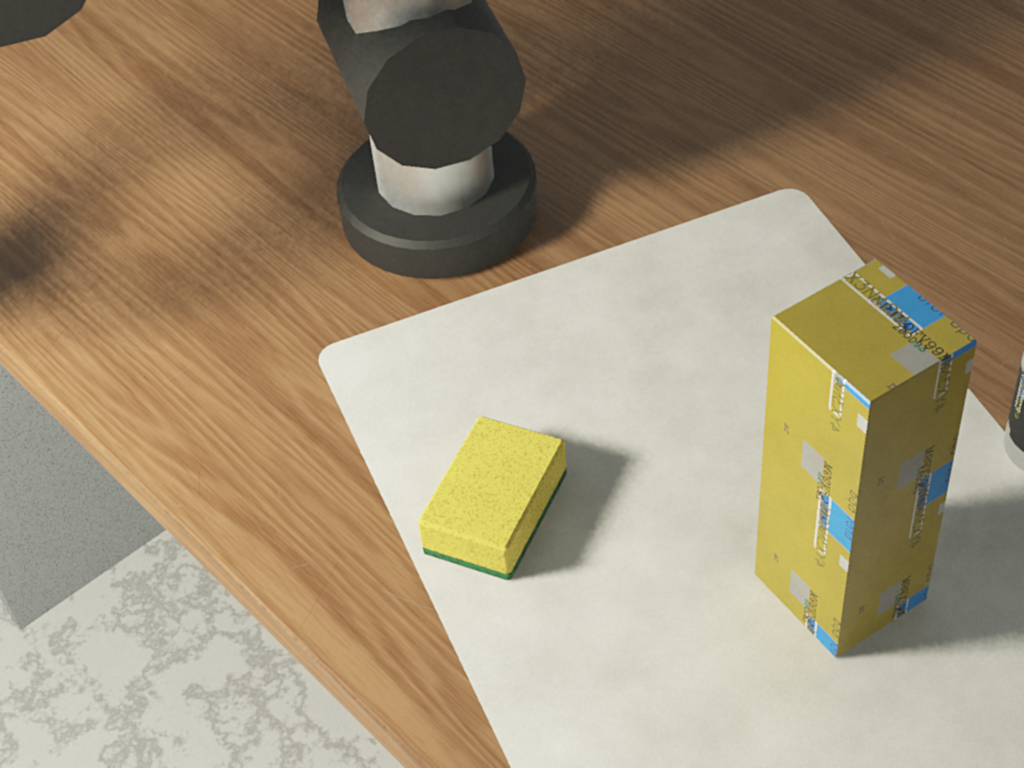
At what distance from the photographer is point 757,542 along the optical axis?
3.100ft

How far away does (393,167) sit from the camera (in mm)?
1119

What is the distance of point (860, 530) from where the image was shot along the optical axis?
84.7 centimetres

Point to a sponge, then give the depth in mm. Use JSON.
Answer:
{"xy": [493, 498], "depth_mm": 978}

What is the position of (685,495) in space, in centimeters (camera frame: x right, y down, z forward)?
(10.3, 6.6, 101.0)

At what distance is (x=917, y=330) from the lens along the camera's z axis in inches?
31.48

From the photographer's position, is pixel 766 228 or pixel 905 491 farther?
pixel 766 228

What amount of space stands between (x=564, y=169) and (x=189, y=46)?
340 mm

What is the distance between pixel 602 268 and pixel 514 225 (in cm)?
6.6

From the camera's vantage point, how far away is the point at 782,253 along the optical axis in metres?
1.14

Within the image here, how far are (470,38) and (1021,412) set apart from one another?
0.39 meters

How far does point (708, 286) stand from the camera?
1126mm

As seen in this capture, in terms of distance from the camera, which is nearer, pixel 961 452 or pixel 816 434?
pixel 816 434

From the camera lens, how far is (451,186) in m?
1.12

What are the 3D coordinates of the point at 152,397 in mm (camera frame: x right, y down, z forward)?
(-231, 9, 1093)

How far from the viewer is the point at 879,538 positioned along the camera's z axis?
2.839 ft

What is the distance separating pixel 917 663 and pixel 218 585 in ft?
3.37

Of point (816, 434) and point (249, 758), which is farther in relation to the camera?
point (249, 758)
